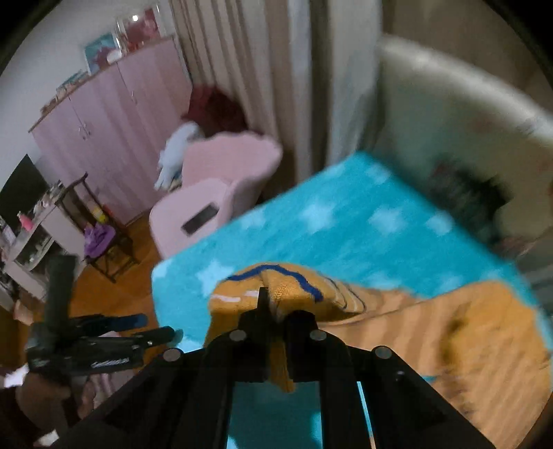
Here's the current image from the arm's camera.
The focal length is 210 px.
1. Given 50 cm, is the surface at (191, 247) nearer the camera than that? Yes or no?
yes
2. Can you measure the surface at (200, 102) to the surface at (191, 247)?
roughly 88.9 cm
3. Figure out whether the surface at (188, 213) or the surface at (120, 159) is nearer the camera.
The nearer one is the surface at (188, 213).
4. How far apart, point to point, are the surface at (364, 263) and the surface at (138, 220)?
They're about 175.6 cm apart.
5. Does the surface at (200, 102) sit beyond the 140 cm mark from the camera? Yes or no?
no
6. Guess how far the surface at (364, 263) is from the lens.
About 24.4 cm from the camera.
7. Where along the depth axis is the surface at (138, 220), counting from the camera?
That's 149.5 cm.
